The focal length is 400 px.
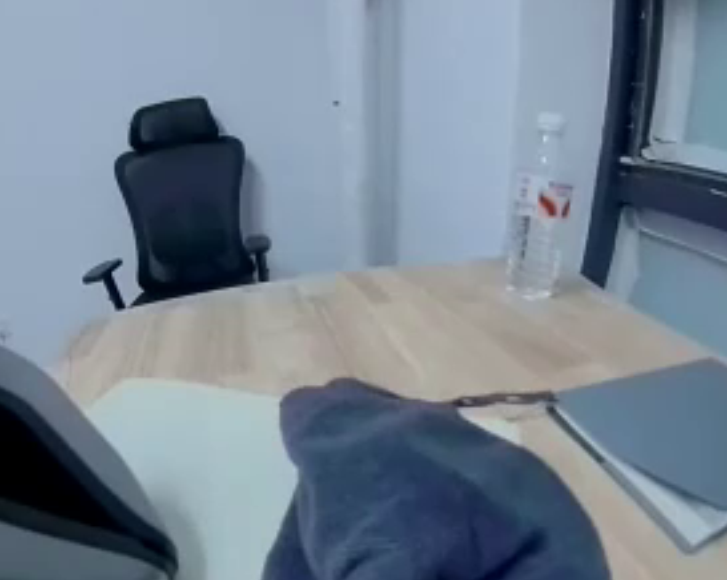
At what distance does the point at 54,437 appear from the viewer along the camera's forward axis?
107mm

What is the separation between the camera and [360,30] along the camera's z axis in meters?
1.265

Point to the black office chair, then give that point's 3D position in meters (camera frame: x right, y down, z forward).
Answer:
(182, 208), at (-0.721, -0.347, 1.592)

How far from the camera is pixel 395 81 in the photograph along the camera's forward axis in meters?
1.459

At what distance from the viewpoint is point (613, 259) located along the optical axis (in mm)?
958

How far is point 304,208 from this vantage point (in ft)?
5.961

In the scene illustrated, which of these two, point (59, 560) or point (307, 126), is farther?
point (307, 126)

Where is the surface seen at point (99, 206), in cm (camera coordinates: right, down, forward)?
(-111.1, -40.3, 159.7)

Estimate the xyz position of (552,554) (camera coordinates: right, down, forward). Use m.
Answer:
(0.059, 0.078, 0.097)

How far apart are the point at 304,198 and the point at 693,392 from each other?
5.562 ft

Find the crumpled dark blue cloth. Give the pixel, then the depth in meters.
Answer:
[419,514], 0.096 meters

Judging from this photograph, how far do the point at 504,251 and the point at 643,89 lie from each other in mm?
497

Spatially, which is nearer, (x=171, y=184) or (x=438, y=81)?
(x=438, y=81)

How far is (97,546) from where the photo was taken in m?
0.086

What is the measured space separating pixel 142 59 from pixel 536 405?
6.155 feet

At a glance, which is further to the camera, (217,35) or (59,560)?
(217,35)

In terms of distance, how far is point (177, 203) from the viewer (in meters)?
1.581

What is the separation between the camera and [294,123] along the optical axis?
1.700 metres

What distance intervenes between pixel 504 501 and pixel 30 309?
2203mm
